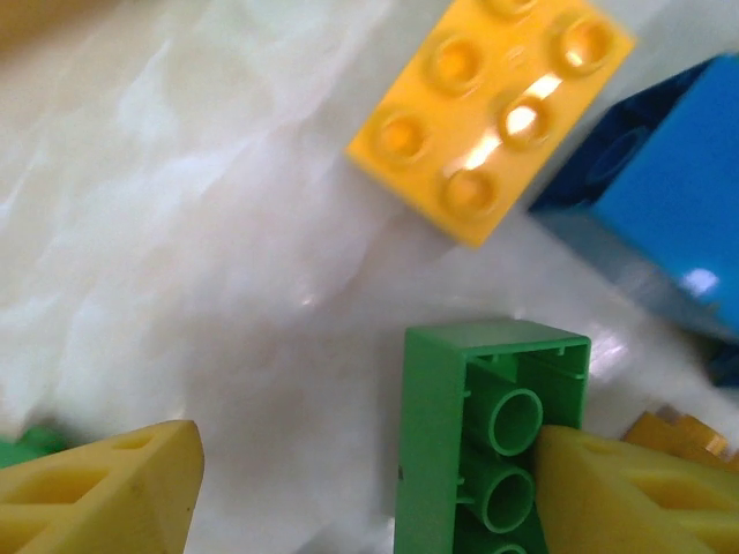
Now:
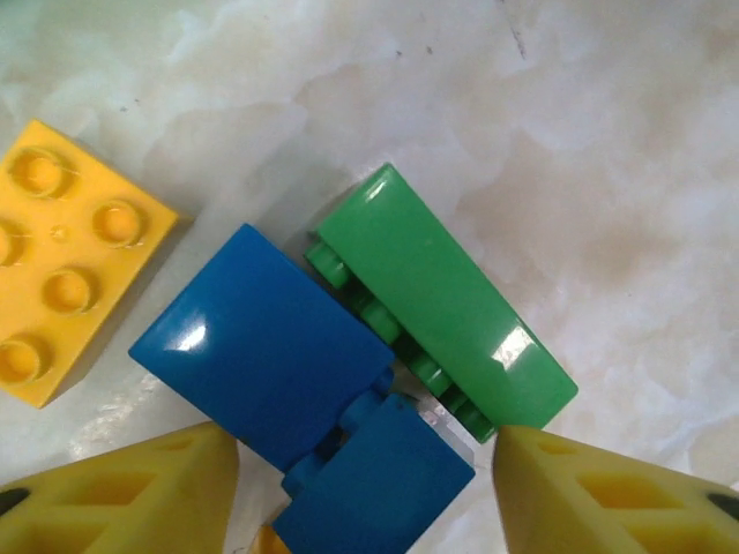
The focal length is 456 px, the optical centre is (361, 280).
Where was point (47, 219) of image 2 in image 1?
[508, 41]
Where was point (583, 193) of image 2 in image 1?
out of view
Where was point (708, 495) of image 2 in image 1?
on the gripper
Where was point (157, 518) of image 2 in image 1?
on the gripper
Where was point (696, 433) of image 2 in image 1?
out of view
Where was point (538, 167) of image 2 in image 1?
out of view
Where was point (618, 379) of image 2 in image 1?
out of view
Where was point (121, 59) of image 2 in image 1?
out of view
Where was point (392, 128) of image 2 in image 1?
out of view
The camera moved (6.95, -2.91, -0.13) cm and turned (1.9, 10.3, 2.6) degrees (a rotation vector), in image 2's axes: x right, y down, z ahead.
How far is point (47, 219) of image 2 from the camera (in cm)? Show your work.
In image 1: (508, 41)
Lens distortion: small
Without the rotation = (508, 41) rotated by (-1.9, -10.3, -2.6) degrees = (410, 64)
Disparity in x = 410 - 47 = 363 px
Pixels from centre = 410 - 361 = 49 px
Depth = (focal length * move right - pixels from centre * move ahead) / disparity = (456 * 6.95 - 49 * (-0.13)) / 363 = (3169.2 - (-6.37)) / 363 = 3175.57 / 363 = 8.7 cm
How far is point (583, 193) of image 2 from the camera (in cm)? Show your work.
In image 1: out of view, so can't triangulate
Depth ~ 12.8 cm
